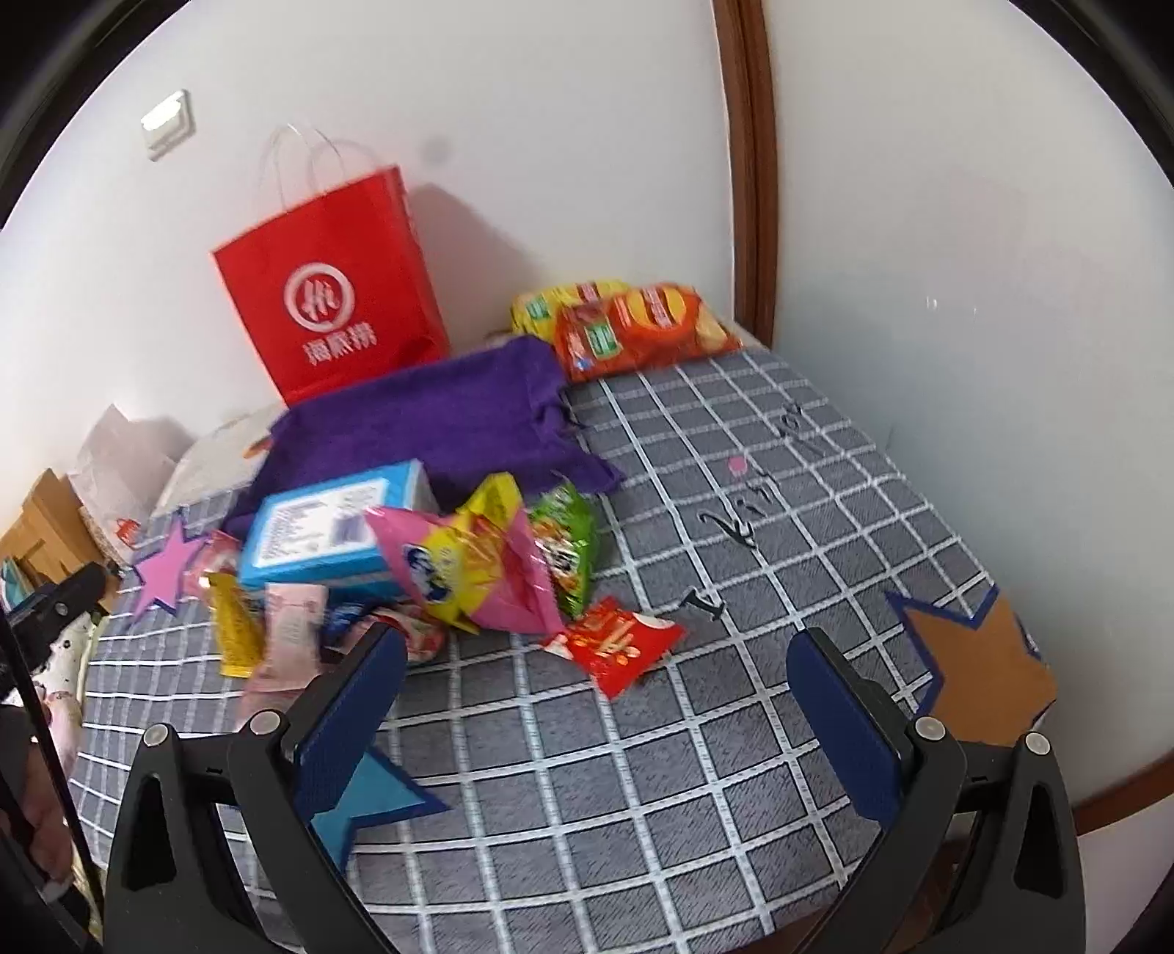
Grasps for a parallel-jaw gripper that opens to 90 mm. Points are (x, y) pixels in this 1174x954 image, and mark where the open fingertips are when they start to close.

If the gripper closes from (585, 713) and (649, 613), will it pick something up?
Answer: Yes

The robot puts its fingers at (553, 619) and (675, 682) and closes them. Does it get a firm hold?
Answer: No

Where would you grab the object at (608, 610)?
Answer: [[567, 693], [657, 609]]

